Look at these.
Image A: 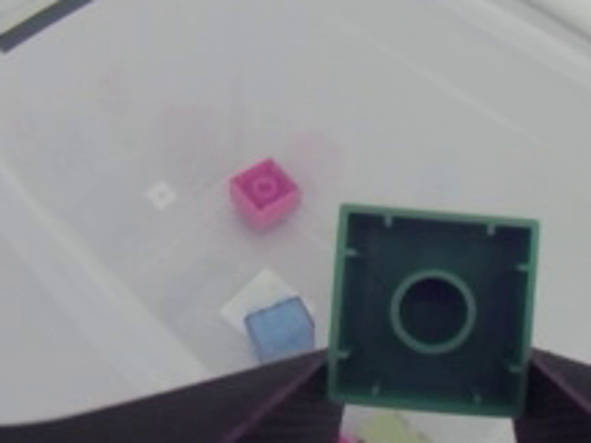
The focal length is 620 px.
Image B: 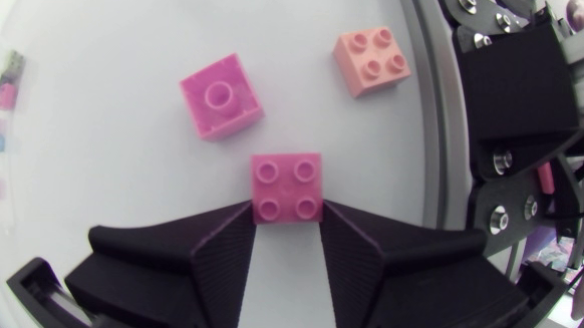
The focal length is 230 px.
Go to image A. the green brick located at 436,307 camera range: 0.096 m
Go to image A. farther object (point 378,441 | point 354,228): Point 378,441
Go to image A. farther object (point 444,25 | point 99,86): Point 99,86
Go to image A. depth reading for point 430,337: 0.096 m
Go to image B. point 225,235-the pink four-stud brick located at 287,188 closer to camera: Point 225,235
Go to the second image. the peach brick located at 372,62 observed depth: 0.100 m
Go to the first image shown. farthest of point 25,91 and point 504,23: Point 25,91
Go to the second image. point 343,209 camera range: 0.083 m
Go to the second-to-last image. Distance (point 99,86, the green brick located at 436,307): 0.250 m
